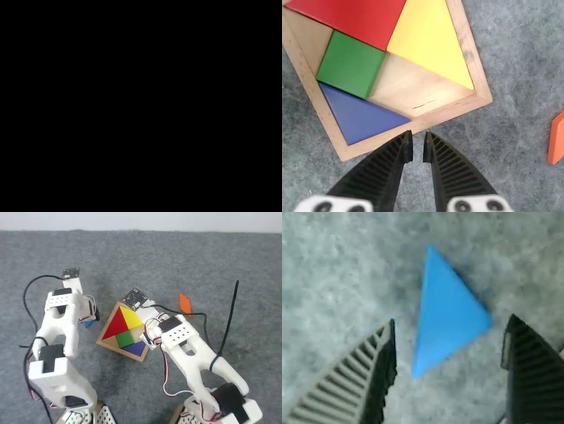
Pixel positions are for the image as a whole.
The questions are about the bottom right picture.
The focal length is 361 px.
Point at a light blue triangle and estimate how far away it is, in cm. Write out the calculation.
Pixel: (448, 311)
Endpoints: (419, 310), (490, 318)
Size in the image = sqrt((490 - 419)^2 + (318 - 310)^2) = 71 px
True size: about 2.5 cm
Depth = focal length * true size / size in the image = 361 * 2.5 / 71 = 12.7 cm
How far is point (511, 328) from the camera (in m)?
0.117
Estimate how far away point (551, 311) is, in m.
0.129
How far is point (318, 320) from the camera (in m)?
0.126
